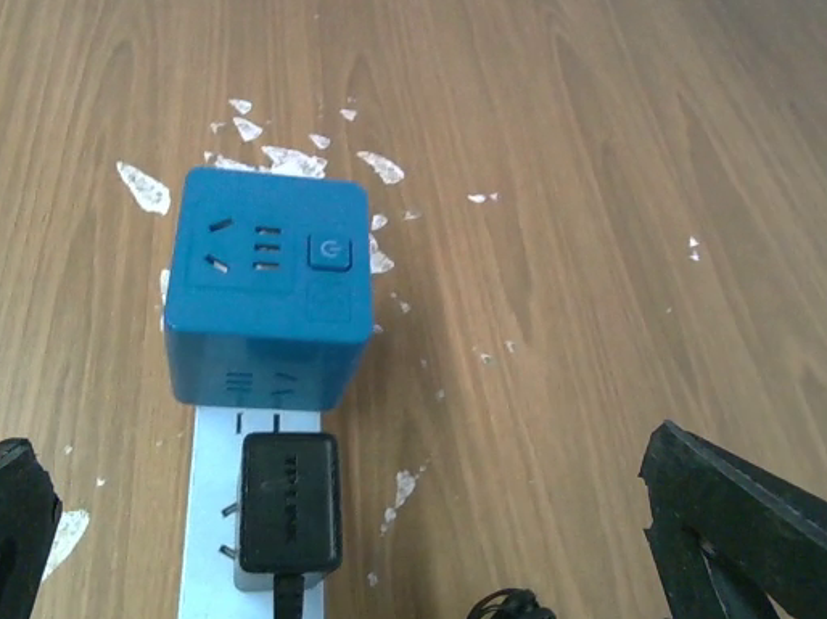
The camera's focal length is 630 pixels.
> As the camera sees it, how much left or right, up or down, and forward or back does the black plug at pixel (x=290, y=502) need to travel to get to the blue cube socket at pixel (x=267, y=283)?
left 0.8 cm; up 5.5 cm; forward 2.2 cm
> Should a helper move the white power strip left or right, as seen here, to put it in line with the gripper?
right
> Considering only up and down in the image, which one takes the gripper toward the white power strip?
down
